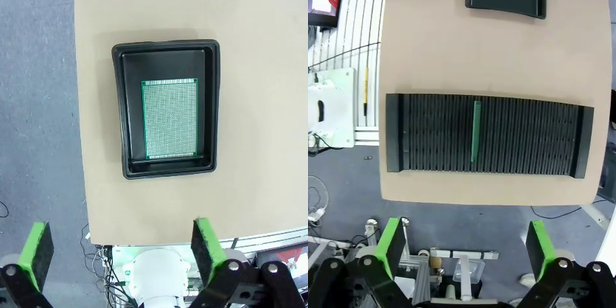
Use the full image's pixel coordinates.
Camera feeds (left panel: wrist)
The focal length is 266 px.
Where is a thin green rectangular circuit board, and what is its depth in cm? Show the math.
Pixel: (169, 118)
Endpoints: (144, 120), (196, 117)
Apparent span = sqrt((196 - 144)**2 + (120 - 117)**2) = 52 px
True span ~ 7.7 cm
Distance = focal length * true span / apparent span = 266 * 7.7 / 52 = 39.4 cm
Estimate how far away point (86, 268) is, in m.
1.721
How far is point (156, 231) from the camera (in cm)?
46.6
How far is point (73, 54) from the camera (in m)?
1.159
